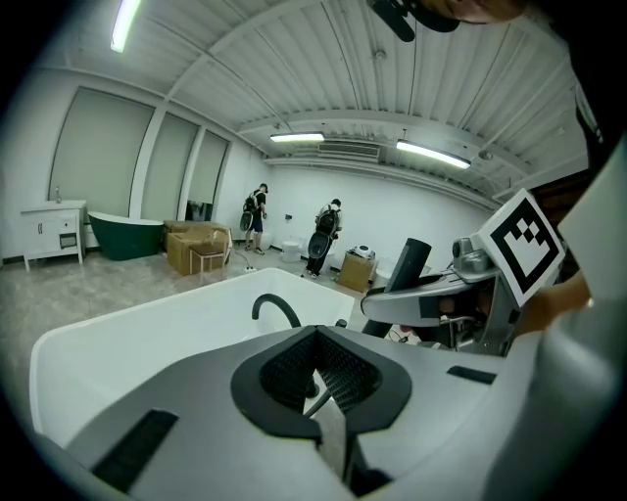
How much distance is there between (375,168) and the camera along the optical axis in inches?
108.05

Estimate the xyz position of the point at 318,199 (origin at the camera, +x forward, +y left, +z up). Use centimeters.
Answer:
(372.7, -12.4, 137.6)

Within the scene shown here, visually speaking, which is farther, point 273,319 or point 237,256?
point 237,256

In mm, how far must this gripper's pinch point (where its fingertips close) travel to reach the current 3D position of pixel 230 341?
1094

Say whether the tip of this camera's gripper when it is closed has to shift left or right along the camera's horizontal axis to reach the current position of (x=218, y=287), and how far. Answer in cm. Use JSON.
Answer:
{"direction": "left", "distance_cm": 57.0}

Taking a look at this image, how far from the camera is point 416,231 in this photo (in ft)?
9.828

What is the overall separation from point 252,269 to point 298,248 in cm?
133.3

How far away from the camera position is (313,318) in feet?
3.471

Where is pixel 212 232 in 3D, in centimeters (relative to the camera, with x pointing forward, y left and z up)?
(188.2, 147.0, 28.0)

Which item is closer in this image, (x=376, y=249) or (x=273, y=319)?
(x=273, y=319)

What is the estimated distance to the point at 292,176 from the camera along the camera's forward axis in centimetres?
392.1

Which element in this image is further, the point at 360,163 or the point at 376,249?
the point at 376,249

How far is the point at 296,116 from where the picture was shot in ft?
6.725

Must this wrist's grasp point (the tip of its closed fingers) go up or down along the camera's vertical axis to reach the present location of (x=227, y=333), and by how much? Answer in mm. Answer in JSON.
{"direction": "down", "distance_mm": 487}

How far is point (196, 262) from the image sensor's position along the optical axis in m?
1.689

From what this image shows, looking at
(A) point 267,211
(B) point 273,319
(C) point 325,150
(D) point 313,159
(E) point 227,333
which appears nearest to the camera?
(E) point 227,333

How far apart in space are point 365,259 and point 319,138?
2403mm

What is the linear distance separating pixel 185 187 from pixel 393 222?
4.591m

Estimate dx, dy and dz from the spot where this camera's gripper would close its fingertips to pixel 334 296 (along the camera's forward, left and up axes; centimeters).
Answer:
(95.8, -14.4, -28.4)

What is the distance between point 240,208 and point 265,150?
1772mm

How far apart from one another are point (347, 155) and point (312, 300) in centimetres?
299.2

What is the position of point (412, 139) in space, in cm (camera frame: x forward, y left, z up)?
(189.9, -169.9, 194.0)

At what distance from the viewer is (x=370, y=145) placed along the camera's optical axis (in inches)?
91.08

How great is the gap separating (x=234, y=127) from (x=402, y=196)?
4144mm

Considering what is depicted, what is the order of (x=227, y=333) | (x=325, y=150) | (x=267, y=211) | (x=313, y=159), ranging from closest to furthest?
(x=227, y=333)
(x=325, y=150)
(x=313, y=159)
(x=267, y=211)

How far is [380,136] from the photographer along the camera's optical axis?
7.087 feet

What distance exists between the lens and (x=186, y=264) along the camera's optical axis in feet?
5.281
